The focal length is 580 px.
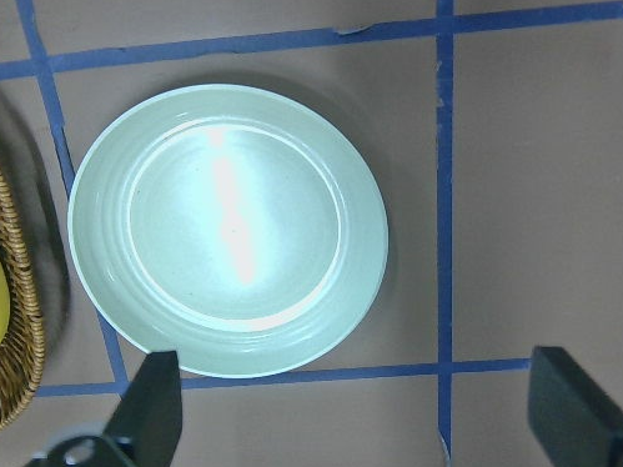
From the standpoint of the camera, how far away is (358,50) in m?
0.336

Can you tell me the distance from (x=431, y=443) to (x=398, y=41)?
0.987 feet

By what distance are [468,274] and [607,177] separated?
10.5 centimetres

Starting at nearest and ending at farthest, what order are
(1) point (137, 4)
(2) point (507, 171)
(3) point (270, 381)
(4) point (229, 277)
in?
1. (1) point (137, 4)
2. (2) point (507, 171)
3. (4) point (229, 277)
4. (3) point (270, 381)

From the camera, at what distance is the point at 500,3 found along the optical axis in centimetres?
32.4

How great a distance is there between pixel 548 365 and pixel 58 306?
363 millimetres

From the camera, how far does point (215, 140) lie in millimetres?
352

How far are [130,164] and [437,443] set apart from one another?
1.009ft

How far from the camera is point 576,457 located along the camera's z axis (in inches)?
4.71

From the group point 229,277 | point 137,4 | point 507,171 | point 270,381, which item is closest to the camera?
point 137,4

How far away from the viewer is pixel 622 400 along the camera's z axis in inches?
17.02

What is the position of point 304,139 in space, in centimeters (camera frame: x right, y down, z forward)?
(-0.4, -5.6, 34.5)

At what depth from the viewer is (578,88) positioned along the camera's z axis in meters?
0.342

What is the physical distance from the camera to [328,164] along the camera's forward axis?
1.153 feet

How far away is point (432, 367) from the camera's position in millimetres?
425

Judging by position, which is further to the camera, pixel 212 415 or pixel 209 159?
pixel 212 415

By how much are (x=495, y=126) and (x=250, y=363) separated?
222 mm

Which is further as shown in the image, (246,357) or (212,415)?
(212,415)

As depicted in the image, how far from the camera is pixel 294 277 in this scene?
0.389 meters

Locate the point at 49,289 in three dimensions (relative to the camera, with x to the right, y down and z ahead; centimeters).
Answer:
(-18.2, 3.9, 40.6)

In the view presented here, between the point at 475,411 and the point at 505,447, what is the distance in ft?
0.145

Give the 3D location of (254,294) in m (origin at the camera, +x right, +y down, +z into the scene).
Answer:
(-0.039, 0.041, 0.395)

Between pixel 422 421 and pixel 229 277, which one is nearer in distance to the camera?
pixel 229 277
